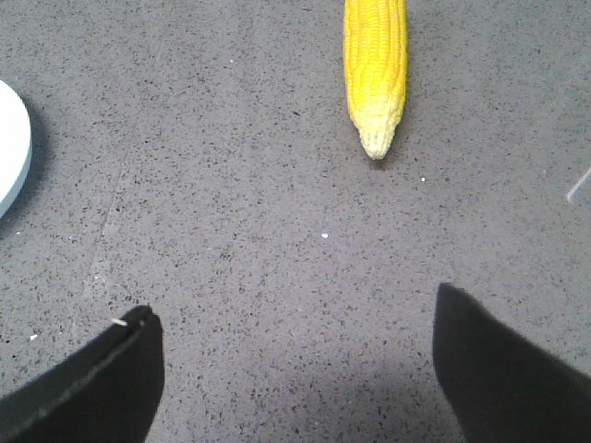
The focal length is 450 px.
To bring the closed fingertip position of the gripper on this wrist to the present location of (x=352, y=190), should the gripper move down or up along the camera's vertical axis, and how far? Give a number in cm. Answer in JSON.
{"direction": "up", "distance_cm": 4.6}

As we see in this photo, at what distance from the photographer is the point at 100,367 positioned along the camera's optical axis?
0.276ft

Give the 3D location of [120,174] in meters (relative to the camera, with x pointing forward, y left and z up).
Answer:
(0.328, 0.124, 0.026)

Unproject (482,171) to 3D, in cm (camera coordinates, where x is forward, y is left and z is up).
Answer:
(33.8, -14.0, 2.9)

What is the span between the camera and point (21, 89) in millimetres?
369

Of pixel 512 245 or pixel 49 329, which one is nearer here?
pixel 49 329

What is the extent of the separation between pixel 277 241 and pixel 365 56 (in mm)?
151

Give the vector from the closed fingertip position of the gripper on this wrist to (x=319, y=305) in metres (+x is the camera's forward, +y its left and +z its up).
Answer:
(0.166, -0.014, -0.027)

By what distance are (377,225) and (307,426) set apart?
0.134 metres

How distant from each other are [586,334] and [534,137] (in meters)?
0.153

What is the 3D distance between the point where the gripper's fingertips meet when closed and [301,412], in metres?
0.156

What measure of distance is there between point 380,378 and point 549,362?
0.630 ft

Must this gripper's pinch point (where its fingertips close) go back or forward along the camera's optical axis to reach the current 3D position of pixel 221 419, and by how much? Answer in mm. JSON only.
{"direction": "forward", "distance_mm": 132}

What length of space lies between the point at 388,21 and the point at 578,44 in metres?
0.195

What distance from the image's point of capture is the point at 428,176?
0.334 meters

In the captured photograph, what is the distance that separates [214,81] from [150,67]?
0.056 metres

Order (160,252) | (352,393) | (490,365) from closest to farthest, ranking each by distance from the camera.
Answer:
(490,365)
(352,393)
(160,252)

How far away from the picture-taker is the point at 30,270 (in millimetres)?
289

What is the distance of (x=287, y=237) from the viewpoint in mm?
306

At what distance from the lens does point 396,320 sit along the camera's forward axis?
0.278m

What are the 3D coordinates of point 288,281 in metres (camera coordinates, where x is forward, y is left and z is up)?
(0.290, 0.003, -0.045)

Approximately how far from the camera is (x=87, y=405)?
78 mm

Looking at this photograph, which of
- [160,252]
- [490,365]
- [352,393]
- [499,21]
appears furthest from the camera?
[499,21]

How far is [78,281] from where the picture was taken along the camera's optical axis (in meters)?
0.287

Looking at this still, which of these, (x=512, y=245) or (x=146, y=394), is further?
(x=512, y=245)

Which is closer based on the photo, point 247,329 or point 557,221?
point 247,329

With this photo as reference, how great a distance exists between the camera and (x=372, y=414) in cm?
25.1
